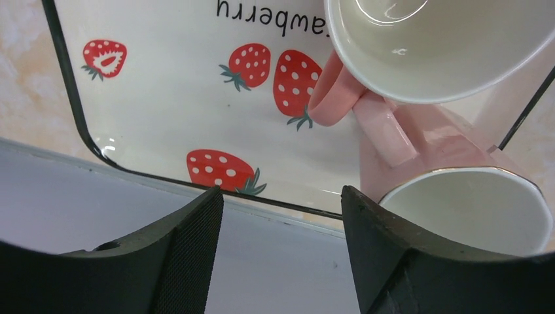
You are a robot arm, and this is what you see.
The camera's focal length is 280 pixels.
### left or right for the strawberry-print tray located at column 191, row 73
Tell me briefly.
Easy: left.

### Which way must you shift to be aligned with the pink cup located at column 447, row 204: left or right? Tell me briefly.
Right, no doubt.

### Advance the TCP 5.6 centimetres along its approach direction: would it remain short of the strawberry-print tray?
Yep.

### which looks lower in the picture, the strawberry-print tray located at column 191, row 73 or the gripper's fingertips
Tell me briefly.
The gripper's fingertips are lower in the picture.

